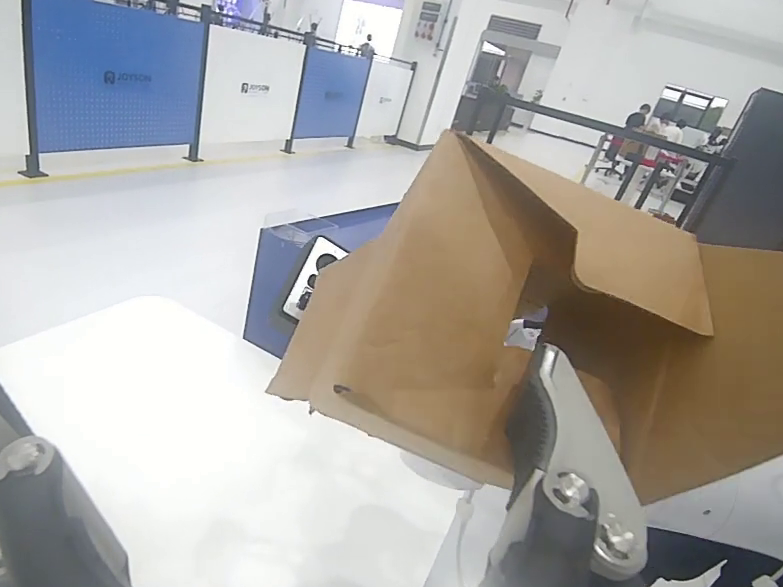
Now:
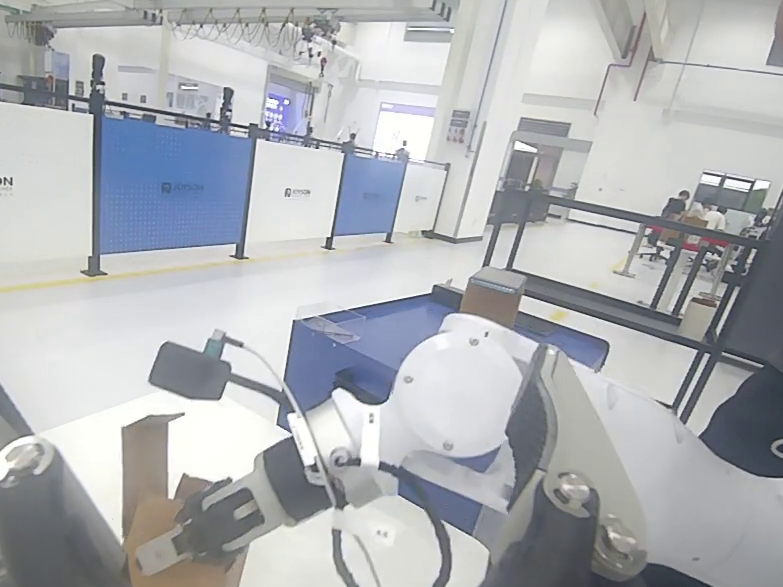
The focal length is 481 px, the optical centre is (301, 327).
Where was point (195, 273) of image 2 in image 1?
[145, 176]
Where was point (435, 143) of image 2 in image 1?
[402, 39]
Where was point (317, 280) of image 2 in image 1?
[278, 186]
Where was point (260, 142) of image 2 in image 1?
[214, 27]
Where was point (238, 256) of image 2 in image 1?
[191, 158]
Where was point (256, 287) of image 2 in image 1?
[213, 192]
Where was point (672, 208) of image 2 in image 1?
[633, 122]
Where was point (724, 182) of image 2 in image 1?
[684, 98]
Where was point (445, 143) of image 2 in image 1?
[413, 39]
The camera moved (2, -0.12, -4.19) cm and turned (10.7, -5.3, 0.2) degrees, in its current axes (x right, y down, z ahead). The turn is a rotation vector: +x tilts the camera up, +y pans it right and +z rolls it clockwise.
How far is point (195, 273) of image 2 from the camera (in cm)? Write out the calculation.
Match in image 1: (145, 176)
Lens distortion: small
Without the rotation = (145, 176) rotated by (-10.7, 5.3, -0.2) degrees = (198, 273)
Parallax in x = 198 − 195 = 3 px, too small to triangulate
Depth ≈ 388.7 cm
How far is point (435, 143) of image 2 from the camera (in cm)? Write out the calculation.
Match in image 1: (402, 39)
Lens distortion: small
Without the rotation = (402, 39) rotated by (-10.7, 5.3, -0.2) degrees = (438, 145)
Parallax in x = 438 − 435 = 3 px, too small to triangulate
Depth ≈ 612.3 cm
